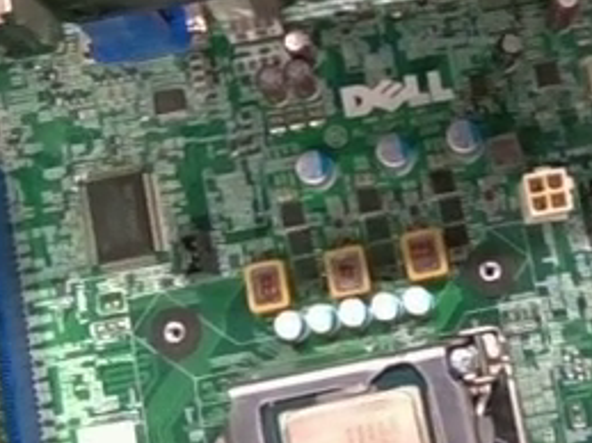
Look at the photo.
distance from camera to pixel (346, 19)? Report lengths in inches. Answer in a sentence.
The camera sees pixel (346, 19) at a depth of 8.8 in.

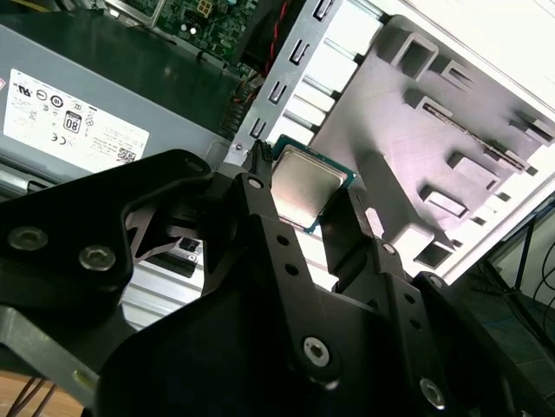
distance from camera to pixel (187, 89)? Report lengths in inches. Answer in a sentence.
The camera sees pixel (187, 89) at a depth of 9.4 in.

